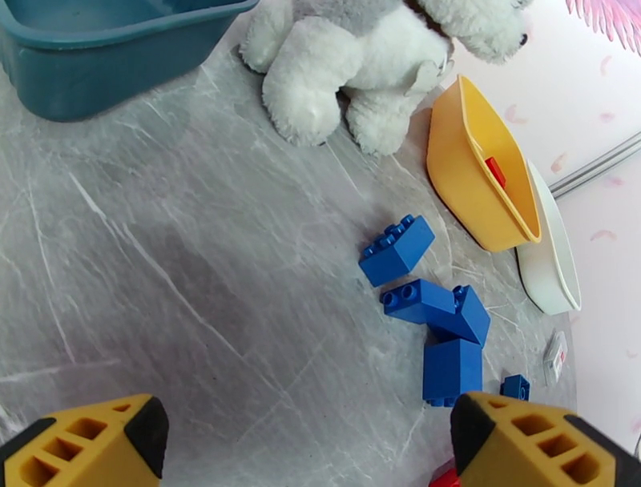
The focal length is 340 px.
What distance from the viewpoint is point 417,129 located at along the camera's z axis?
0.35 meters

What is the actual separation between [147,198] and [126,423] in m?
0.11

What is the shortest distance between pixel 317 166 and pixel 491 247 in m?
0.22

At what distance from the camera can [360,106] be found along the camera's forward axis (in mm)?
245

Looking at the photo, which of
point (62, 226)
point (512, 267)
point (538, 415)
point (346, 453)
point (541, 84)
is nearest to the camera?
point (538, 415)

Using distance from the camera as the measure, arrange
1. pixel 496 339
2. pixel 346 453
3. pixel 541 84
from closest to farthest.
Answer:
pixel 346 453 < pixel 496 339 < pixel 541 84

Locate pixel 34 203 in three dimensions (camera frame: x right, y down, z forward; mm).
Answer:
(-125, -22, 110)

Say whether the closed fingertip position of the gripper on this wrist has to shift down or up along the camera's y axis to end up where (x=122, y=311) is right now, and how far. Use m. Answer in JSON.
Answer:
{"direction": "up", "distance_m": 0.023}

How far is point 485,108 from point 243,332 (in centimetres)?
46.2

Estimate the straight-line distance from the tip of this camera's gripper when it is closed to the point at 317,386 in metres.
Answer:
0.08

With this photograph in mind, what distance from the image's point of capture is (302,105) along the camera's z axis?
0.20 meters

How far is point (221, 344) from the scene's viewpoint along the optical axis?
144mm

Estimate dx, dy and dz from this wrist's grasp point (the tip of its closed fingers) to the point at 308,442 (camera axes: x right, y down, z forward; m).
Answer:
(-0.003, 0.046, 0.057)

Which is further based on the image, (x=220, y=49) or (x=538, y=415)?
(x=220, y=49)

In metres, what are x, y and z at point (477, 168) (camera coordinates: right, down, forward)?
(0.146, -0.073, 0.263)

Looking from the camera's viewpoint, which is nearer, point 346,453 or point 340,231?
point 346,453

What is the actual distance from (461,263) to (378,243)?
0.13m

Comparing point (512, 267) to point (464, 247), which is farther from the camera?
point (512, 267)

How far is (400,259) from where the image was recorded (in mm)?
190

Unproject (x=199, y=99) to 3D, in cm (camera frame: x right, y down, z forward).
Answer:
(-6.9, -9.4, 18.5)

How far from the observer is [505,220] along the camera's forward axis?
28.2cm

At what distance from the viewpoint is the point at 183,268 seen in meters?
0.15

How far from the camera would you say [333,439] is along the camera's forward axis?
0.16 meters

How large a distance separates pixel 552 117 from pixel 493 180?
47.8cm

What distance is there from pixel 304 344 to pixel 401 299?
0.227ft

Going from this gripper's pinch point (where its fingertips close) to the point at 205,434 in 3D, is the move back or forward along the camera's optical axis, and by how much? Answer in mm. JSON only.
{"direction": "forward", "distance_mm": 32}

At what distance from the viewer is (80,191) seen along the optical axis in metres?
0.13
